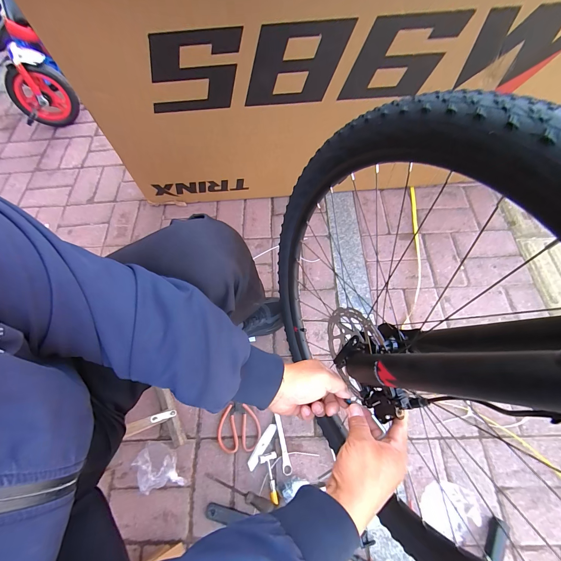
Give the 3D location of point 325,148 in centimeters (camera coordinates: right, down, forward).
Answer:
(6.9, -20.2, 41.5)

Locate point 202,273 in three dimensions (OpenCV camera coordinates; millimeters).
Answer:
(-98, -9, 340)

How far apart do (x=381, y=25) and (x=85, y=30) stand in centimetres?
59.0

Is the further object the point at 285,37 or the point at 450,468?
the point at 450,468

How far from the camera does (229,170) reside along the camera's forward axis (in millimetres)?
872

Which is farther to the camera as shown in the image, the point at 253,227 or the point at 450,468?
the point at 253,227

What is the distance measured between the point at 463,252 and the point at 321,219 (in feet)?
1.52

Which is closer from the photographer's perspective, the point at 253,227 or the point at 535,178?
the point at 535,178

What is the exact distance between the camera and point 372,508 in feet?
0.98

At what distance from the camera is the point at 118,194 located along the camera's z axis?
1.03 meters

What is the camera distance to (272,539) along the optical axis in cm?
25.7

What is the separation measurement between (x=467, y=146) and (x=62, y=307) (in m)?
0.37

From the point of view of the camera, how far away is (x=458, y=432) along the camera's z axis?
2.162 ft

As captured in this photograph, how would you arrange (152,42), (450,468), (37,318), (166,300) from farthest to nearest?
(450,468), (152,42), (166,300), (37,318)

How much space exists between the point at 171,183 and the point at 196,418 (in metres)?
0.72

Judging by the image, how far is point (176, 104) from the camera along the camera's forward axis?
2.184 feet

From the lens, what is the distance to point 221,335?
312mm

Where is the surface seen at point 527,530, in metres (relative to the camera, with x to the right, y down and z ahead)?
(0.516, 0.521, 0.565)

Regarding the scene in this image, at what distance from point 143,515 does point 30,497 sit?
1.983 ft

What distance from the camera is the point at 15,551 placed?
177 mm

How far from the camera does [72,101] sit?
3.877 ft

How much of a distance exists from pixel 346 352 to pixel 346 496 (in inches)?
6.75

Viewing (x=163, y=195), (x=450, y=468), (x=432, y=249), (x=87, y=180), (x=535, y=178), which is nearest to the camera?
(x=535, y=178)
